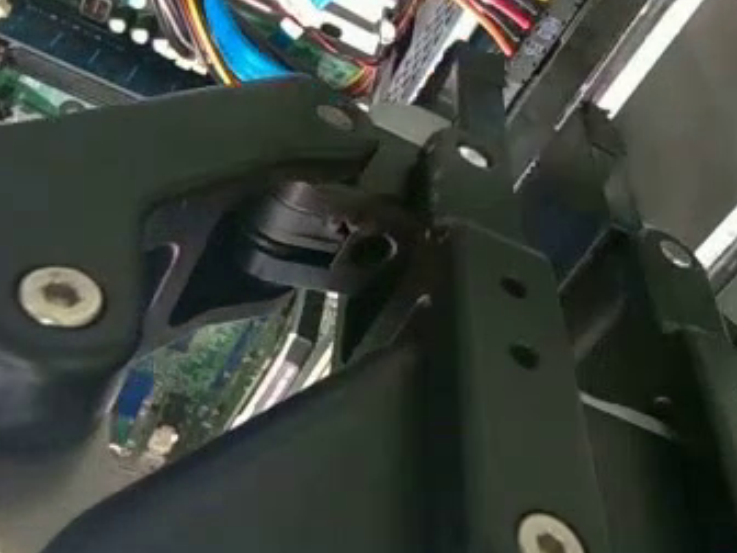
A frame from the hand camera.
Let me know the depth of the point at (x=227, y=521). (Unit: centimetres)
about 6.6 centimetres
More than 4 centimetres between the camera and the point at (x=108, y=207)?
yep
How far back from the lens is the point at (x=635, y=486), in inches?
about 3.3 inches
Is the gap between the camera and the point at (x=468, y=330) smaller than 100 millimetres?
yep
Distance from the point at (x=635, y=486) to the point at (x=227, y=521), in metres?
about 0.040 metres
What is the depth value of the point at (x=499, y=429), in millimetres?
about 72 millimetres
